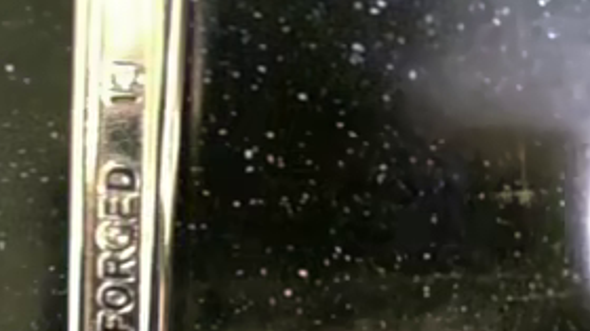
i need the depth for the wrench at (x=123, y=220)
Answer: 8.6 centimetres
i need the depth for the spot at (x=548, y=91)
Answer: 8.2 centimetres
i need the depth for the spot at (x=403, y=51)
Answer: 8.2 centimetres
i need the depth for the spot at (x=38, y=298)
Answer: 9.0 centimetres
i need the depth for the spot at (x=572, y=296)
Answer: 8.8 centimetres
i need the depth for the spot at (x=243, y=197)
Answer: 8.7 centimetres
